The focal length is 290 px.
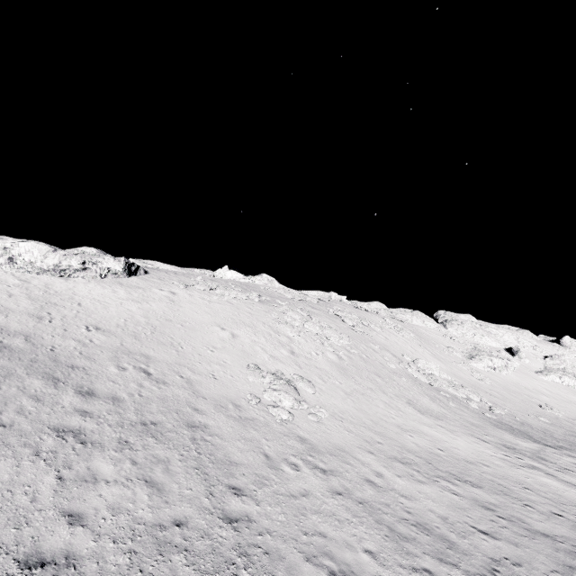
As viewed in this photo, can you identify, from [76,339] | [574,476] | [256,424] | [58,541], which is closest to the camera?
[58,541]

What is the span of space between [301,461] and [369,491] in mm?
2717

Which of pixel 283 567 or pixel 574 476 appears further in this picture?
pixel 574 476

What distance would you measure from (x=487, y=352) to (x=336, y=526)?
53.6m

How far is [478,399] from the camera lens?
93.7 ft

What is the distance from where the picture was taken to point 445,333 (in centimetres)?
5828

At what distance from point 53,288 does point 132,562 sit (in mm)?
20963

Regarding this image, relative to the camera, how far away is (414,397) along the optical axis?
2238 cm

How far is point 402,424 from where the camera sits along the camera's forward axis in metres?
17.8

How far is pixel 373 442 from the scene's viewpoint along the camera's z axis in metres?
14.6

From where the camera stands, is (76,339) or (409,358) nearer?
(76,339)

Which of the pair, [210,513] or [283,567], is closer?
[283,567]

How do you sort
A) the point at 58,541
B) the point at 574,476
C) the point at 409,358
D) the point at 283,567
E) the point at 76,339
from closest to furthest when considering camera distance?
the point at 58,541 → the point at 283,567 → the point at 76,339 → the point at 574,476 → the point at 409,358

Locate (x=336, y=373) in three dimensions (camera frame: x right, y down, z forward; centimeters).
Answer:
(358, 639, 2142)

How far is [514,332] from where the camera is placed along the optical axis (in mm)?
67688

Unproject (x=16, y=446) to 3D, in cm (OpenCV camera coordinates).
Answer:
(-725, 424, 769)

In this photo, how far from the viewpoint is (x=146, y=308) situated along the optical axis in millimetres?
22000

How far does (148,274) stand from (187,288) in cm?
502

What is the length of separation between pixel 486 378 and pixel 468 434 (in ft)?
83.8

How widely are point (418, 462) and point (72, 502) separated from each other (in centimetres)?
1407

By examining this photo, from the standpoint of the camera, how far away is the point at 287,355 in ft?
70.9

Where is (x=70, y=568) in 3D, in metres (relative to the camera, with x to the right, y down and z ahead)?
(-4.16, 5.37, 5.52)

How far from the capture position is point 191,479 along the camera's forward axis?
341 inches
